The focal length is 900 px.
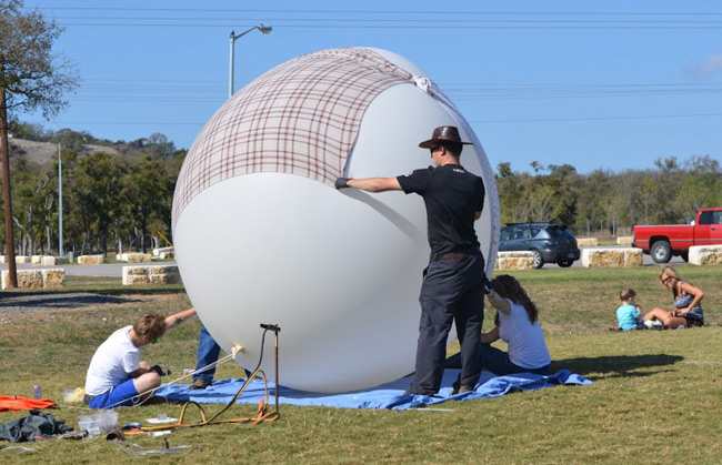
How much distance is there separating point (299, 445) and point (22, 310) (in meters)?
14.4

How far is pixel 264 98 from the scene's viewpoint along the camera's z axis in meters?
7.42

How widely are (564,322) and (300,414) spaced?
32.8ft

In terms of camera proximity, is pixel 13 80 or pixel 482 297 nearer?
pixel 482 297

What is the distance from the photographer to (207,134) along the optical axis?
763 cm

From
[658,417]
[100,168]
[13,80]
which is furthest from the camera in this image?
[100,168]

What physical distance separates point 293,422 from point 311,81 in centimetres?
278

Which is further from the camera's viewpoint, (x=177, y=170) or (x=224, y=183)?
(x=177, y=170)

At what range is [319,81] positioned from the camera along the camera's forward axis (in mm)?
7434

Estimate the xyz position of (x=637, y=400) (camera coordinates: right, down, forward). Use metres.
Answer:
(2.18, 1.32, 7.06)

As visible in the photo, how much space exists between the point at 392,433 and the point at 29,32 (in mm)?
20872

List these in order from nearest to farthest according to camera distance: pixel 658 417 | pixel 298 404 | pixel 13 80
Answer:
pixel 658 417 < pixel 298 404 < pixel 13 80

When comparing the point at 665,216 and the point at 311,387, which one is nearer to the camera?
the point at 311,387

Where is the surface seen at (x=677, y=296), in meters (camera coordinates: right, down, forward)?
(5.00, 1.02, 14.19)

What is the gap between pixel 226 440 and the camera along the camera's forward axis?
610 centimetres

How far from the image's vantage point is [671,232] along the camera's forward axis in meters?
31.2

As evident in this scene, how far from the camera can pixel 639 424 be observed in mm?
6121

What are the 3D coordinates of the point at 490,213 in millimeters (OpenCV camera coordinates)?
(1147, -167, 7941)

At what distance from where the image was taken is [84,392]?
336 inches

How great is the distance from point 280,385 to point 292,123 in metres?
2.48

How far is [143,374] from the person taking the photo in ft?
26.0

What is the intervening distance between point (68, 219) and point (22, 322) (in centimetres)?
5617

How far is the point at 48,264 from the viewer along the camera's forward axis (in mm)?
48156
